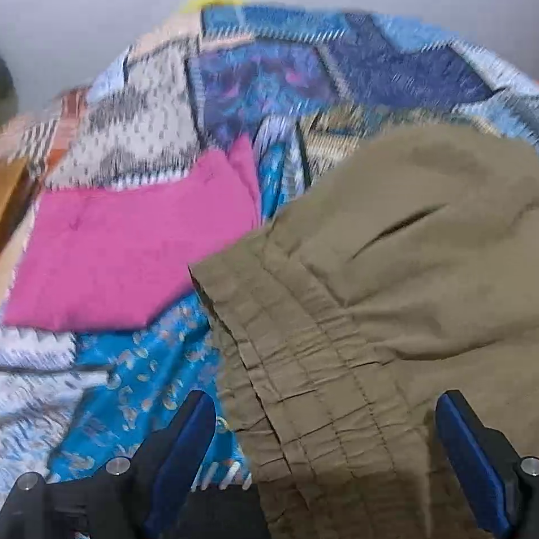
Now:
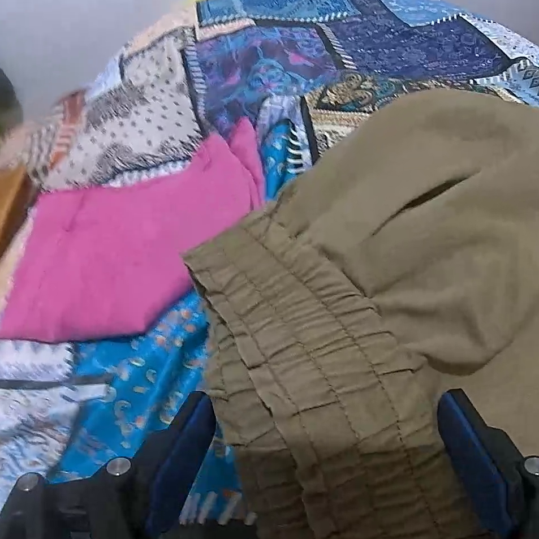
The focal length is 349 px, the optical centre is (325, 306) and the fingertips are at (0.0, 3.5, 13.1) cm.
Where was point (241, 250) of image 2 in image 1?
[242, 265]
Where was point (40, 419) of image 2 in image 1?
[46, 402]
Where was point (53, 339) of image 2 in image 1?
[58, 328]
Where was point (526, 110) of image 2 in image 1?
[500, 142]
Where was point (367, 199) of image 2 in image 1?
[351, 225]
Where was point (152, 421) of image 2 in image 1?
[156, 405]
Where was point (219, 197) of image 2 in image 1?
[218, 208]
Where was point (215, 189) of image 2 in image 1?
[214, 200]
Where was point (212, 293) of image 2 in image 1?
[217, 303]
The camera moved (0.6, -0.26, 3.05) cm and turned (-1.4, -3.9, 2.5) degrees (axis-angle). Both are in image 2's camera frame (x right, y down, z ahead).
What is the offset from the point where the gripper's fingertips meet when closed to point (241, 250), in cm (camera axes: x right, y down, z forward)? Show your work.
Same point in image 1: (242, 265)
Lens distortion: small
Without the rotation = (242, 265) rotated by (1.4, 3.9, -2.5) degrees = (265, 260)
Parallax in x = 265 − 241 = 24 px
Pixels from centre = 265 − 325 = -60 px
Depth = (focal length × move right − pixels from centre × move ahead) ÷ parallax = (349 × 0.6 − (-60) × 3.05) ÷ 24 = (209.4 − (-183)) ÷ 24 = 392.4 ÷ 24 = 16.3 cm
Right of the camera = (x − centre x) × depth ÷ focal length = (241 − 325) × 16.3 ÷ 349 = -3.9 cm
Down from the camera = (y − centre y) × depth ÷ focal length = (250 − 306) × 16.3 ÷ 349 = -2.6 cm
Offset = (right, down, depth) − fingertips = (-3.9, -2.6, 16.3) − (0.0, 3.5, 13.1) = (-3.9, -6.1, 3.2) cm
Would closing now pinch that exact spot? no
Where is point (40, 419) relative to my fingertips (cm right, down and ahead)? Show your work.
Same point in image 1: (46, 402)
Lens distortion: too large to triangulate
Estimated depth ≈ 16.2 cm
Right of the camera ≈ -18.7 cm
Down from the camera ≈ 7.4 cm
Offset = (right, down, depth) − fingertips = (-18.7, 7.4, 16.2) − (0.0, 3.5, 13.1) = (-18.7, 3.9, 3.1) cm
Would closing now pinch that exact spot? no
